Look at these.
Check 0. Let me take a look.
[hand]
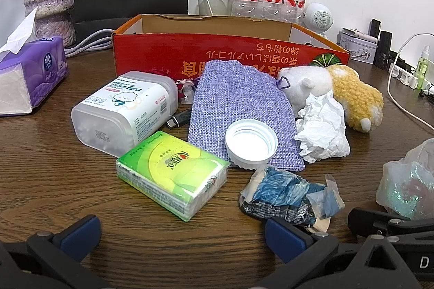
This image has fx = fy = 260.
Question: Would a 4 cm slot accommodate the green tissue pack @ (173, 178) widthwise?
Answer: no

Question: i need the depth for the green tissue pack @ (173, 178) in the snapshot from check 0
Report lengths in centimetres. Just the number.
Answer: 16

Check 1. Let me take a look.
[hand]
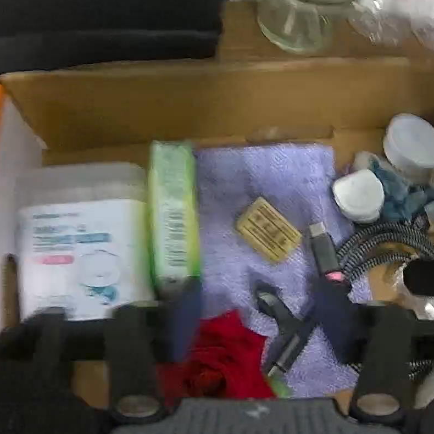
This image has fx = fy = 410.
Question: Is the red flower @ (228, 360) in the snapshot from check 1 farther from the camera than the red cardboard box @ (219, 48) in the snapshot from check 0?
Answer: no

